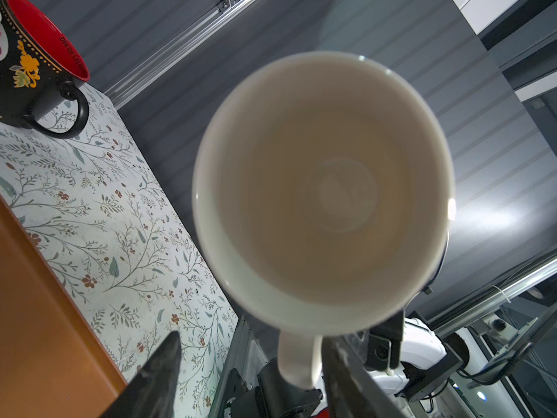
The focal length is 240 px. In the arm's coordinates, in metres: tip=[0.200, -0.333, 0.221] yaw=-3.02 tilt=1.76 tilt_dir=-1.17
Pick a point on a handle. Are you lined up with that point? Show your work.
Handle: at (299, 358)
Going straight down, the gripper lands at: (249, 345)
Error right in the image: about 0.012 m
Error up in the image: about -0.006 m
Image right, in the arm's axes = (cos(yaw), sin(yaw)) = (cos(-3.02), sin(-3.02)) = (-0.993, -0.121)
Image up, in the arm's axes = (-sin(yaw), cos(yaw)) = (0.121, -0.993)
Move = error right * image right + error up * image up = 0.012 * (-0.993, -0.121) + (-0.006) * (0.121, -0.993) = (-0.013, 0.005) m
Target = tip + move = (0.200, -0.333) + (-0.013, 0.005) = (0.187, -0.328) m
Length of the move = sqrt((-0.013)^2 + 0.005^2) = 0.014 m
Lined up (within 0.02 m)? 0.014 < 0.02, so yes
